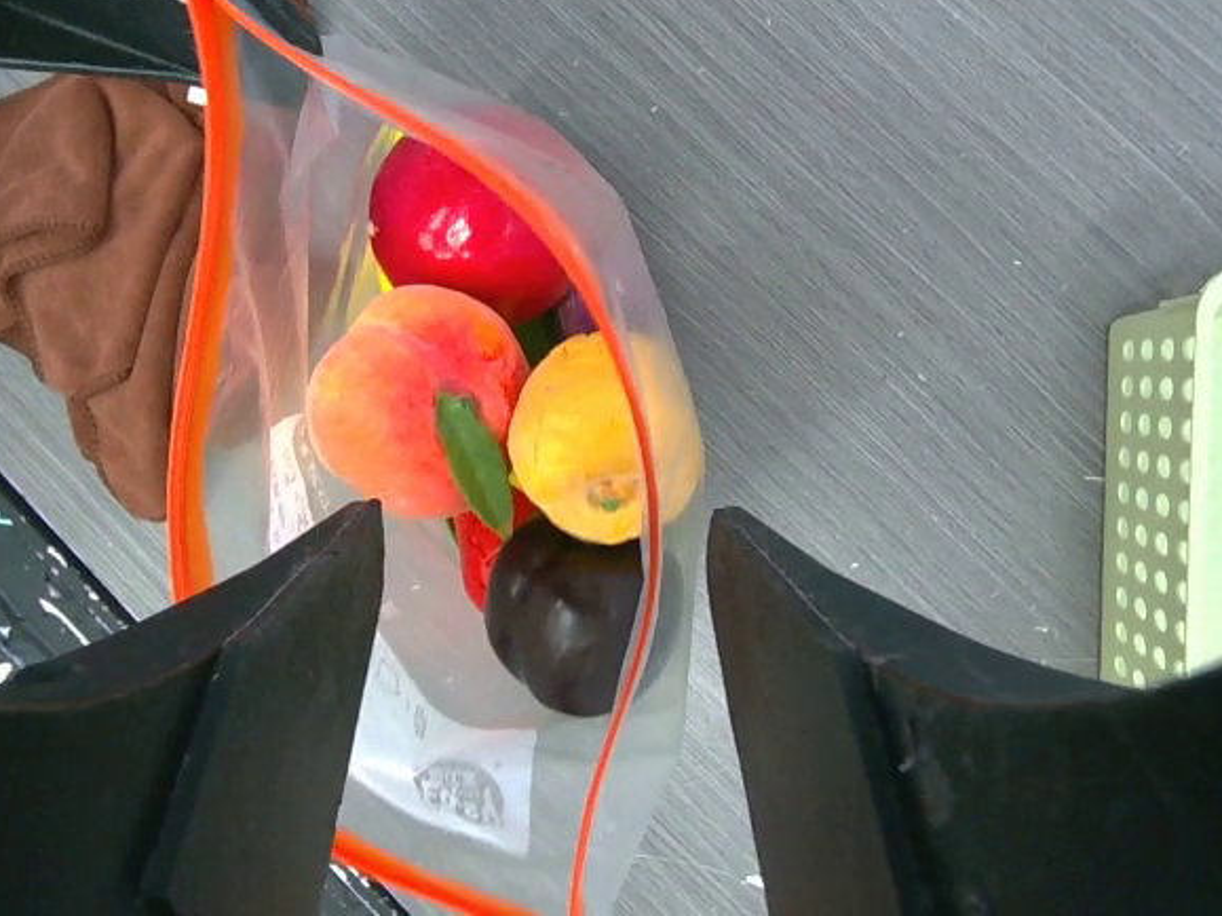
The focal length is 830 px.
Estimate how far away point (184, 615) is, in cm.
9.1
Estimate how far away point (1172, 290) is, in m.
0.356
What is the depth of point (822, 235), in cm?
37.6
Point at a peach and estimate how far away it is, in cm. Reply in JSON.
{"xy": [423, 345], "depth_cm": 23.0}
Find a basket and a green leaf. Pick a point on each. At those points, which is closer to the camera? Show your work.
Basket: at (1172, 408), depth ≈ 30.4 cm
Green leaf: at (478, 467), depth ≈ 22.7 cm
Compare the depths: 22.7 < 30.4
Answer: green leaf
